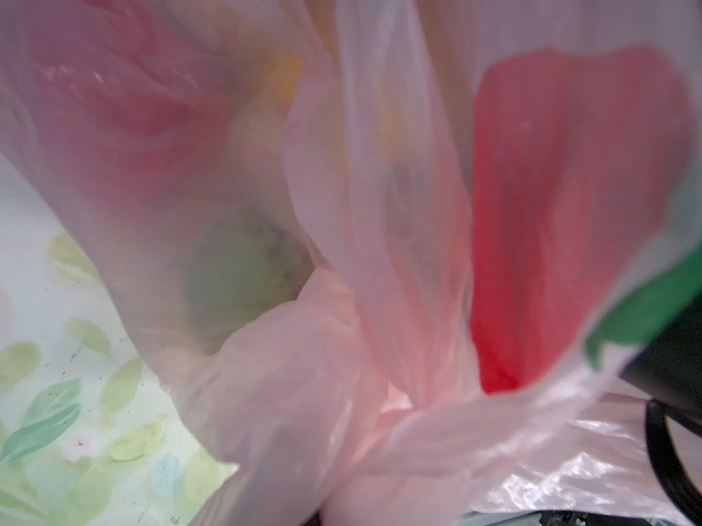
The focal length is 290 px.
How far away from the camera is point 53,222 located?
12.8 centimetres

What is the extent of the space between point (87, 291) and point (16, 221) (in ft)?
0.133

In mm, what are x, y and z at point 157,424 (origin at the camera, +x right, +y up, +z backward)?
(-124, -96, -168)

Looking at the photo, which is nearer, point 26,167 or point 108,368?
point 26,167

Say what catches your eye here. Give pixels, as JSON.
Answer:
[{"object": "film", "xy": [364, 228]}]

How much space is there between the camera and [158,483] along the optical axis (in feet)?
0.580

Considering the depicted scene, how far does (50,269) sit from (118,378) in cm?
6.6

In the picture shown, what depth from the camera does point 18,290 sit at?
0.413 ft

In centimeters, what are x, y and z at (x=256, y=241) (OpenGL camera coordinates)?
(-5.6, 1.1, -16.6)

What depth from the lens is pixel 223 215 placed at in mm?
159

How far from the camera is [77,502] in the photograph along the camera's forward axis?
0.514ft

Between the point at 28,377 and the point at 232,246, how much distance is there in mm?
125

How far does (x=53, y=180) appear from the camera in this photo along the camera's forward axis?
0.411ft

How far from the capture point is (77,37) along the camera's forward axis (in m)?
0.118

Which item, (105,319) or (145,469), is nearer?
(105,319)

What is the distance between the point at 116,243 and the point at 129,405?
0.092m

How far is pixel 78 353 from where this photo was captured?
5.59 inches

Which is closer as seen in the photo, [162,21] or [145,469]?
[162,21]
